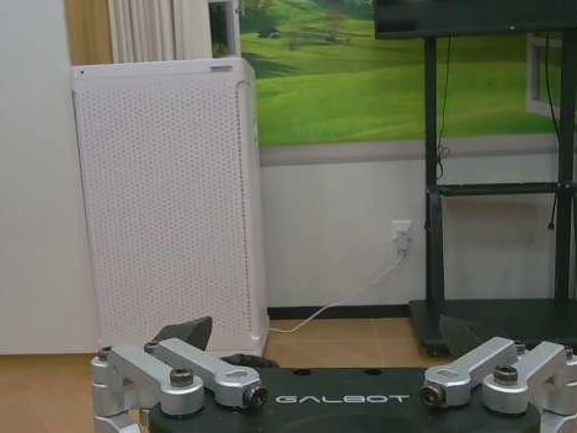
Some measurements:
i need the depth for the point at (342,346)
(Unit: metres) Answer in a sentence.
=> That's 1.88 m.
How far is the point at (384,105) from where the picture was taken? (Unit: metres) Answer in a sentence.
=> It's roughly 1.99 m from the lens.
Which one is more in the foreground, the point at (391,76) or the point at (87,119)? Tell me briefly.
=> The point at (87,119), it seems.
Calculate the distance from the point at (391,76) to the point at (359,304). (Unit: metres) Tell me briefly.
=> roughly 0.98 m
does the camera sit more than 1 m from the point at (359,304)
=> yes
If I'm looking through this camera, how far away is the point at (384,338)? (Unit: metres) Tell me briefly.
=> About 1.92 m.
Is the gap between the camera and the point at (209,19) smaller than 3.5 m?
=> yes
How distant is the point at (384,105) from the point at (209,19)? (Unit: metres) Answer in a sentence.
=> That's roughly 0.78 m.
